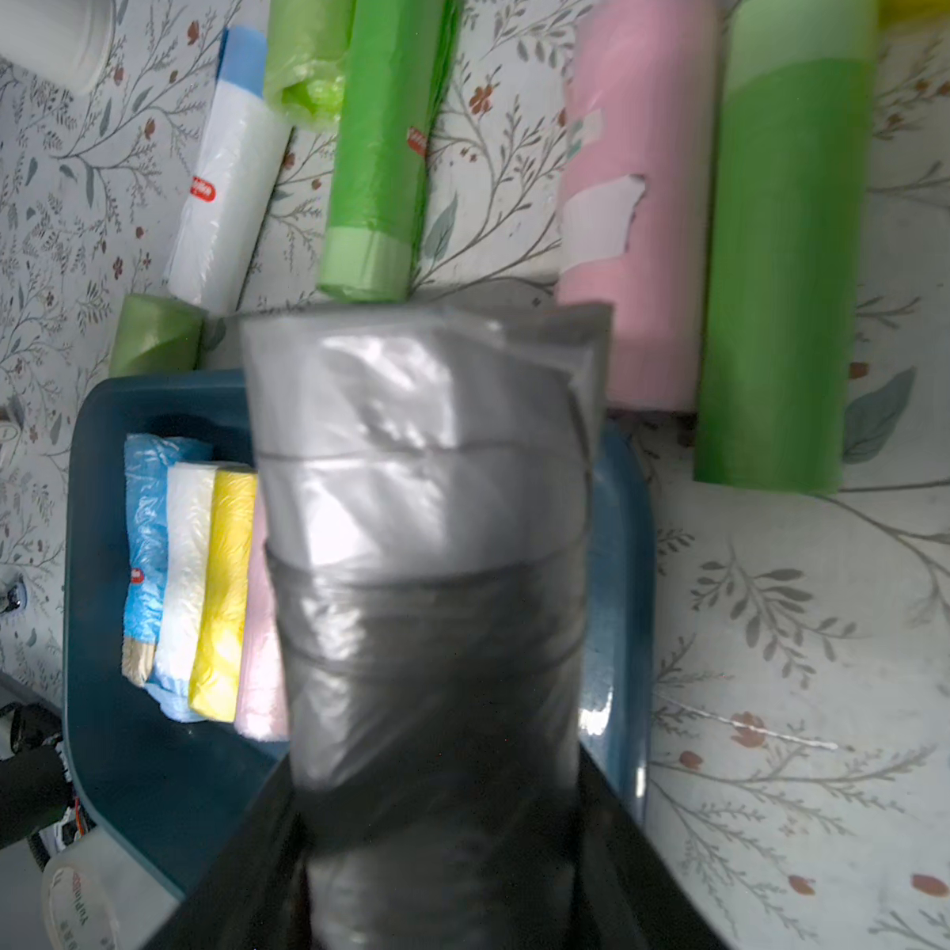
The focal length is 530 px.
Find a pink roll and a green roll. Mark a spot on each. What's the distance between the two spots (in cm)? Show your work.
Pink roll: at (644, 87), depth ≈ 17.1 cm
Green roll: at (796, 110), depth ≈ 15.6 cm
Gap in the image plane ≈ 4.3 cm
Depth gap = 17.1 - 15.6 = 1.5 cm
Total distance = √(gap in the image plane² + depth gap²) = √(4.3² + 1.5²) = 4.6 cm
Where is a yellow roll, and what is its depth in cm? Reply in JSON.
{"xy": [222, 631], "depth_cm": 29.1}
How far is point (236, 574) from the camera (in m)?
0.289
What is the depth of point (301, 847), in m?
0.074
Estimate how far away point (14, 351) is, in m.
0.567
